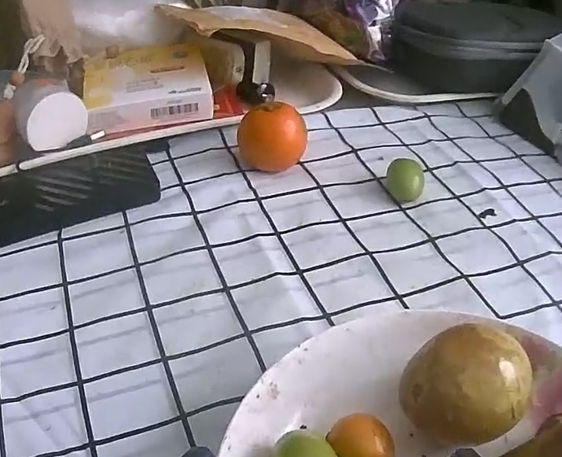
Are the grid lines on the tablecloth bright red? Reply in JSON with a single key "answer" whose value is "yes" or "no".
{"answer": "no"}
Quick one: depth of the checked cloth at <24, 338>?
0.308 m
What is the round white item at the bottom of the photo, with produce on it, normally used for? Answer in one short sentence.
It is a plate, normally used for holding or serving food.
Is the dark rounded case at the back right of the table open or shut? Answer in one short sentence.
The dark case is shut.
